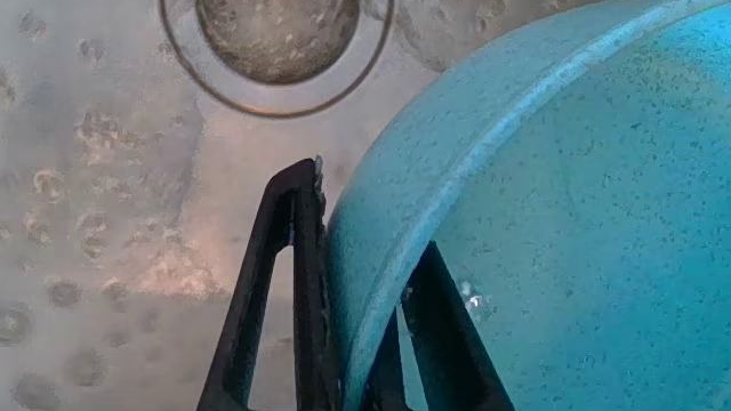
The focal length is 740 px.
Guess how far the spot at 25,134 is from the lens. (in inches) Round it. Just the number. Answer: 12
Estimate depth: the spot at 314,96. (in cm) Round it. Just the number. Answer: 36
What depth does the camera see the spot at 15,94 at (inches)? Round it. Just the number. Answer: 12
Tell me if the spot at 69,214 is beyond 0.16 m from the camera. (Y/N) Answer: Y
